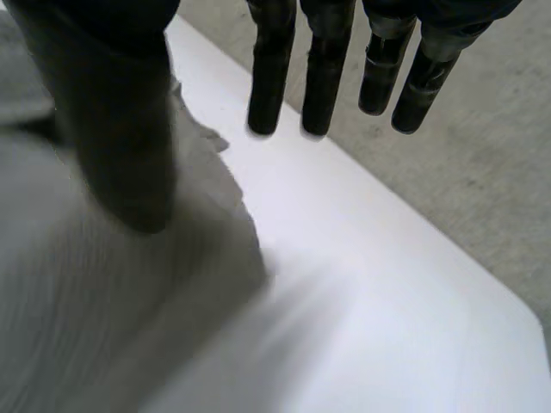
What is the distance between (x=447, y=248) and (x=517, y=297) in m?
0.150

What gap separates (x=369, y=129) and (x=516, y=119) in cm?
24.7

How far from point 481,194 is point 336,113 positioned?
321 mm

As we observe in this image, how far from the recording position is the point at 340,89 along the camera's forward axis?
2.324ft

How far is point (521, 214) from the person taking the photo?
58.0 cm

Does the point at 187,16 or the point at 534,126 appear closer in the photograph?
the point at 534,126

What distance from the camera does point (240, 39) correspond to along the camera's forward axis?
0.815 m

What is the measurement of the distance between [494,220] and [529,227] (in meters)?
0.052

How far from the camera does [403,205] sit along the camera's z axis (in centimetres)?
66.6

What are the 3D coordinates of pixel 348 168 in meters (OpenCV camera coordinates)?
(0.152, -0.071, 0.683)

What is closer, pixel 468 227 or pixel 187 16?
pixel 468 227

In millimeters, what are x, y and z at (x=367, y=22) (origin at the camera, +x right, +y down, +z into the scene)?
(183, -350, 651)

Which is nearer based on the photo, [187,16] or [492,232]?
[492,232]

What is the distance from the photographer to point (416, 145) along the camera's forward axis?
0.651m

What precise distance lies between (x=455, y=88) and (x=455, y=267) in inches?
12.40

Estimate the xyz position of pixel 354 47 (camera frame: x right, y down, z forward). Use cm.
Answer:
(16.3, -31.2, 67.4)

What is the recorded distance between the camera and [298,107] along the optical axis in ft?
2.520

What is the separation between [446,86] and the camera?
60.1 centimetres

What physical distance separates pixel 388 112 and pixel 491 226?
0.283 metres

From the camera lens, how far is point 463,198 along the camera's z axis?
62.5cm

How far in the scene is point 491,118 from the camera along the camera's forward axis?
0.574m
